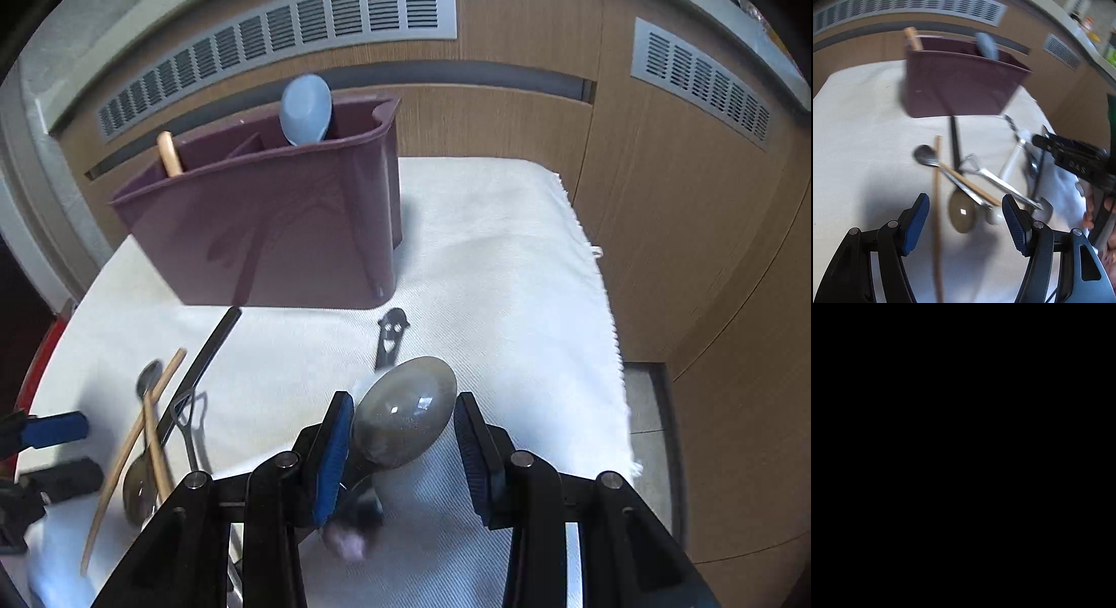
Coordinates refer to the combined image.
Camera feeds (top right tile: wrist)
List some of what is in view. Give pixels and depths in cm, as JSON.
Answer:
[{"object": "wooden chopstick", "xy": [938, 198], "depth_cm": 14.8}, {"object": "metal spoon", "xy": [924, 155], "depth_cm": 16.9}, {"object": "caddy", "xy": [960, 83], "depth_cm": 17.3}, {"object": "brown spoon", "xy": [961, 214], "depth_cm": 14.5}]

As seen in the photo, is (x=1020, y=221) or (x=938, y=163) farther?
(x=938, y=163)

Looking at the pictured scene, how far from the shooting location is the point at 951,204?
14.8 centimetres

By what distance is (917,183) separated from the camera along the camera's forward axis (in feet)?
0.493

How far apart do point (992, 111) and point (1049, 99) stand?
22.21 inches

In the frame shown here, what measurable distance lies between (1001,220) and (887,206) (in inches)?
5.03

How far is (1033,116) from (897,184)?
0.292 m

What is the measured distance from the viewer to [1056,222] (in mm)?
166

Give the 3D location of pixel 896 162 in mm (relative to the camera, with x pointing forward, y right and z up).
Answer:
(156, -81, -13)

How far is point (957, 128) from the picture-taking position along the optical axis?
0.697 feet

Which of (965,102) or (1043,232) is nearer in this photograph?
(1043,232)

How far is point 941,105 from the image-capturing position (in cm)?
19.6

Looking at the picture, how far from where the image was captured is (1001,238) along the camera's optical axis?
0.139m

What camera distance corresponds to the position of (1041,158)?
0.215m

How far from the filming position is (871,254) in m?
0.092

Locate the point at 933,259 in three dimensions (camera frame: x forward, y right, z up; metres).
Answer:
(0.109, -0.031, -0.106)

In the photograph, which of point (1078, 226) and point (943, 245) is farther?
point (1078, 226)

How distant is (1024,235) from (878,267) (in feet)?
0.452
